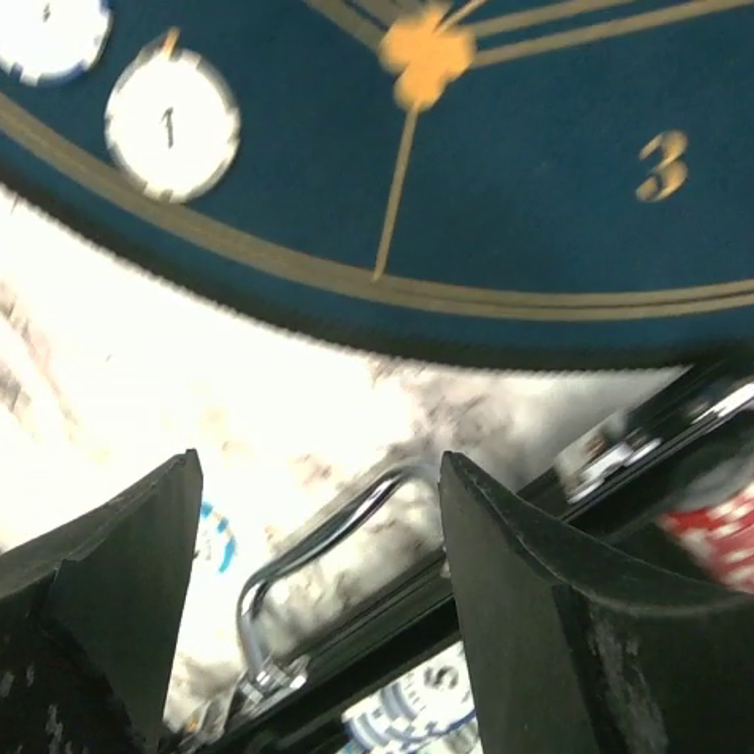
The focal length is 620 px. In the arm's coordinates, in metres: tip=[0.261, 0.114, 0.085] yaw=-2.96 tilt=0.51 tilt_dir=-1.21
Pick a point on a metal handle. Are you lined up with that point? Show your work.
Metal handle: at (269, 678)
Spot straight below the gripper: (347, 369)
Offset right in the image ≈ -0.029 m
Offset up in the image ≈ -0.116 m
Image right, in the arm's axes = (cos(yaw), sin(yaw)) = (cos(-2.96), sin(-2.96)) = (-0.984, -0.181)
Image up, in the arm's axes = (-sin(yaw), cos(yaw)) = (0.181, -0.984)
Move = offset right × image right + offset up × image up = -0.029 × (-0.984, -0.181) + (-0.116) × (0.181, -0.984) = (0.008, 0.119) m
Target = tip + move = (0.261, 0.114) + (0.008, 0.119) = (0.269, 0.233) m
Distance to move = √(0.008² + 0.119²) = 0.119 m
Lined up (within 0.02 m)? 0.119 ≥ 0.02, so no
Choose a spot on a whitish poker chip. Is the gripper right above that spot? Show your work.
Whitish poker chip: at (170, 111)
Spot straight below the gripper: (347, 369)
Offset right in the image ≈ -0.050 m
Offset up in the image ≈ 0.083 m
Image right, in the arm's axes = (cos(yaw), sin(yaw)) = (cos(-2.96), sin(-2.96)) = (-0.984, -0.181)
Image up, in the arm's axes = (-sin(yaw), cos(yaw)) = (0.181, -0.984)
Move = offset right × image right + offset up × image up = -0.050 × (-0.984, -0.181) + 0.083 × (0.181, -0.984) = (0.064, -0.073) m
Target = tip + move = (0.261, 0.114) + (0.064, -0.073) = (0.325, 0.041) m
Distance to move = √(0.064² + (-0.073)²) = 0.097 m
Lined up (within 0.02 m)? 0.097 ≥ 0.02, so no
